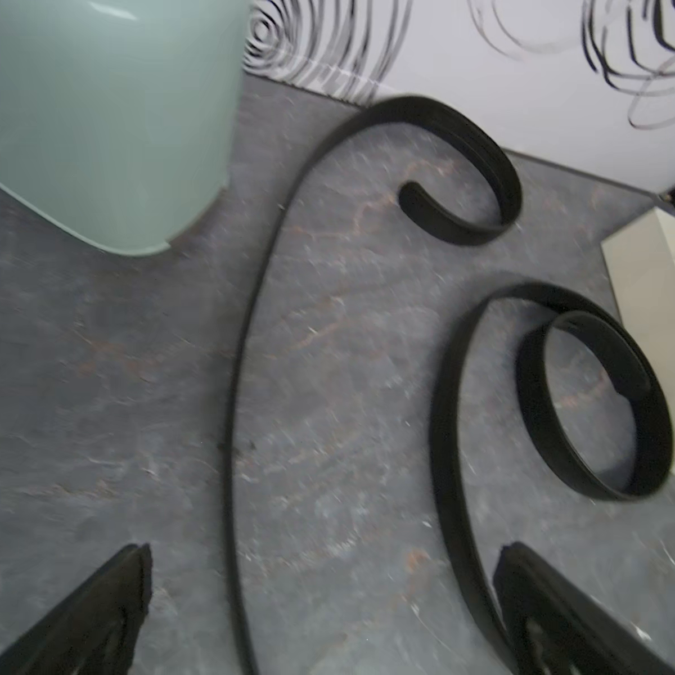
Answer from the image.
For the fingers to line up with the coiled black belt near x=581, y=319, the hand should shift 11 inches to the right.
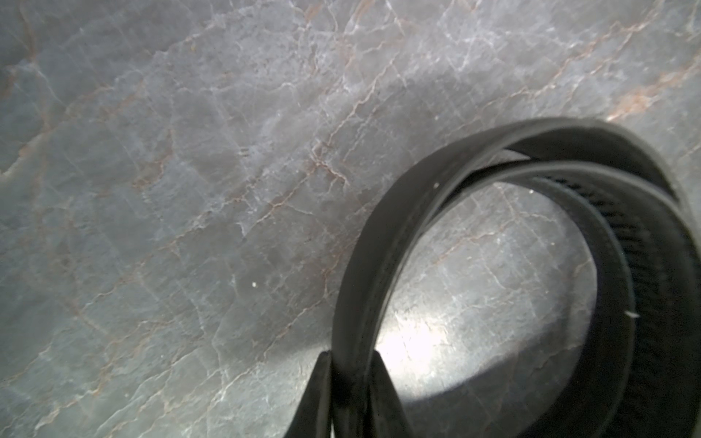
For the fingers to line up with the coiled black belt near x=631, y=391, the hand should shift 6 inches to the right.
